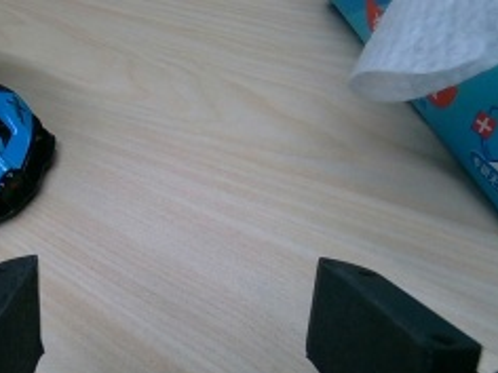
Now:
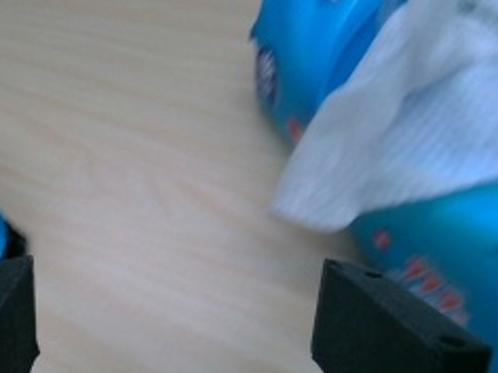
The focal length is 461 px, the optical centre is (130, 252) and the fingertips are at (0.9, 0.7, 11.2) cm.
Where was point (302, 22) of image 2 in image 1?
out of view
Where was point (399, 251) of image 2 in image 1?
out of view
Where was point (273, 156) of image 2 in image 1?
[342, 57]
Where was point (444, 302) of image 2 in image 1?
out of view
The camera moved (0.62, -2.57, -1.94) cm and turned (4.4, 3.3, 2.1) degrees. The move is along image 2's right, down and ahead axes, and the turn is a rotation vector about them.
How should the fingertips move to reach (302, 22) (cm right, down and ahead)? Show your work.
Same point in image 1: out of view, so can't triangulate
Depth: about 19.2 cm
Right of the camera: about 7.3 cm
Down from the camera: about -9.7 cm
From the fingertips = (right, down, depth) - fingertips = (7.3, -9.7, 19.2) - (0.9, 0.7, 11.2) = (6.4, -10.4, 8.0) cm
Is that point where the fingertips would close? no
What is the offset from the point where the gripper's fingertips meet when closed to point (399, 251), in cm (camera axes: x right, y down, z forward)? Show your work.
Same point in image 1: out of view, so can't triangulate
Depth: about 15.4 cm
Right of the camera = (x - centre x) * depth / focal length = (399 - 130) * 15.4 / 461 = 9.0 cm
Down from the camera = (y - centre y) * depth / focal length = (251 - 252) * 15.4 / 461 = 0.0 cm
From the fingertips = (right, down, depth) - fingertips = (9.0, 0.0, 15.4) - (0.9, 0.7, 11.2) = (8.1, -0.7, 4.2) cm
Is that point where the fingertips would close? no
